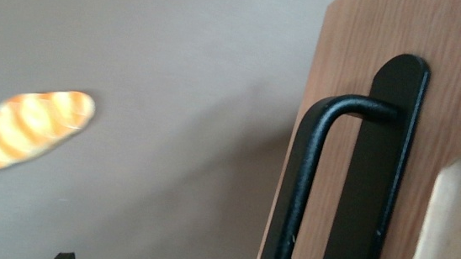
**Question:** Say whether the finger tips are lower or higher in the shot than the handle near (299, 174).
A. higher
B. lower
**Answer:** B

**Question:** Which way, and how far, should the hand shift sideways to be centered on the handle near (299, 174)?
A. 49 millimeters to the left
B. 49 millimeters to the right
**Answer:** B

